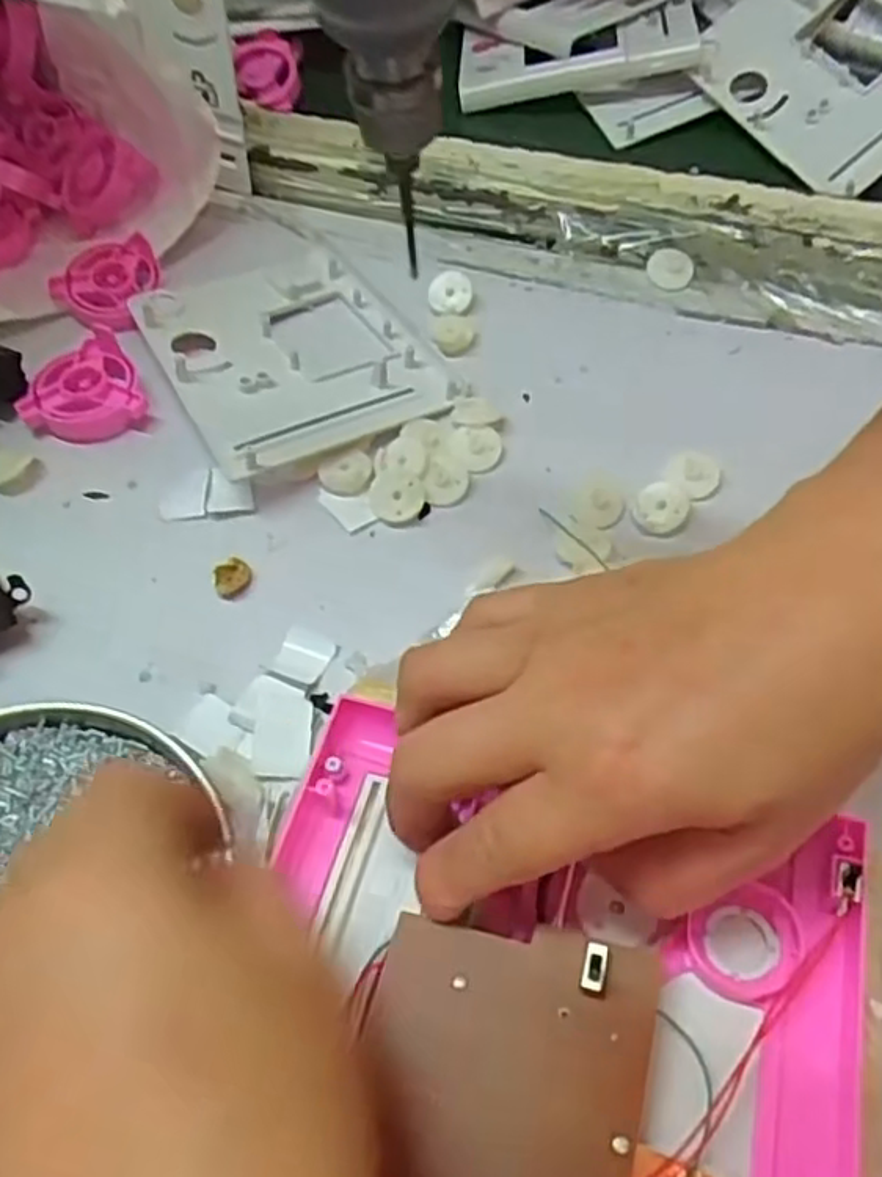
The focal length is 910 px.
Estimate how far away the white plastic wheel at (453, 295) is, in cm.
45.7
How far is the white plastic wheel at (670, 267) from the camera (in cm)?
46.7
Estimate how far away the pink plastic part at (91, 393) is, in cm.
41.5
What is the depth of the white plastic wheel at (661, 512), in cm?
37.8
